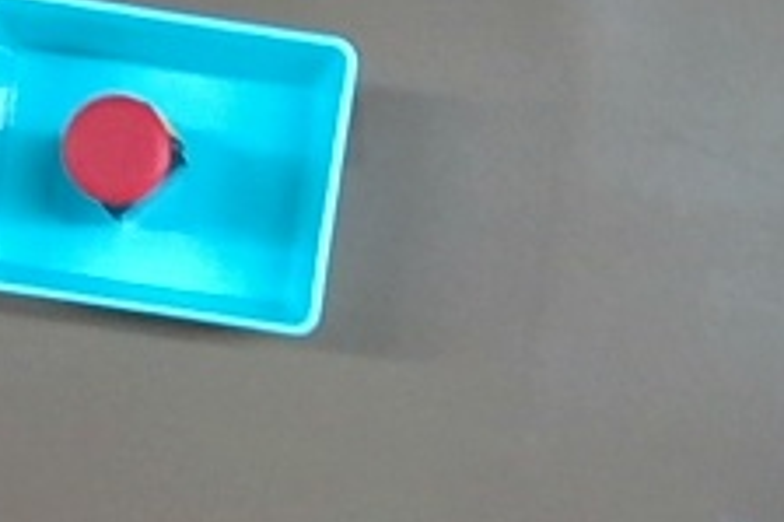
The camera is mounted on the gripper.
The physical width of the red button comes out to 38 millimetres.
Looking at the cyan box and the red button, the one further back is the cyan box.
